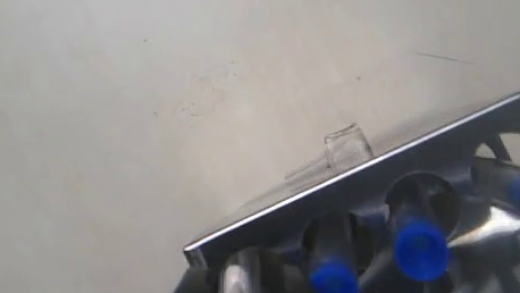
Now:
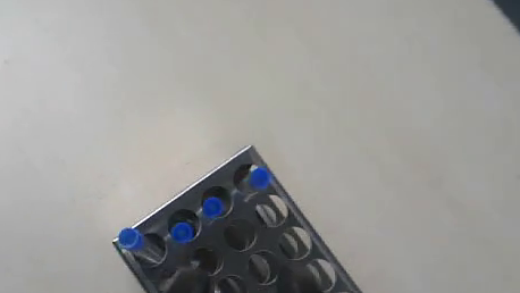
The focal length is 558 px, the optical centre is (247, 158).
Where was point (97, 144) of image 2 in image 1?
[207, 28]
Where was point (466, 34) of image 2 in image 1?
out of view
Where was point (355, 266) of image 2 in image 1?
out of view
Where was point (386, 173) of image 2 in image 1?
out of view
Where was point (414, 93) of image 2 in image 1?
out of view
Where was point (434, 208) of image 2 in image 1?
out of view
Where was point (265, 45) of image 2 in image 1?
out of view
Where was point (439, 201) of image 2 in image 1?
out of view
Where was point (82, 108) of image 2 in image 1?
out of view
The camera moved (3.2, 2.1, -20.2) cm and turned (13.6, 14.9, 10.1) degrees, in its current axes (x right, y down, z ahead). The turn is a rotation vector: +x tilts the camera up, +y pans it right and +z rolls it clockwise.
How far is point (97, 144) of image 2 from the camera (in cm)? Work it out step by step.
Match in image 1: (207, 28)
Lens distortion: small
Without the rotation = (207, 28) rotated by (-13.6, -14.9, -10.1) degrees = (46, 182)
Parallax in x = 46 - 97 = -51 px
Pixels from centre = 46 - 247 = -201 px
Depth = (focal length · move right - pixels from centre · move ahead) / parallax = (558 · 3.2 - (-201) · (-20.2)) / (-51) = (1785.6 - 4060.2) / (-51) = -2274.6 / (-51) = 44.6 cm
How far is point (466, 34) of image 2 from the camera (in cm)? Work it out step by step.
Match in image 1: out of view, so can't triangulate
Depth ≈ 51.8 cm
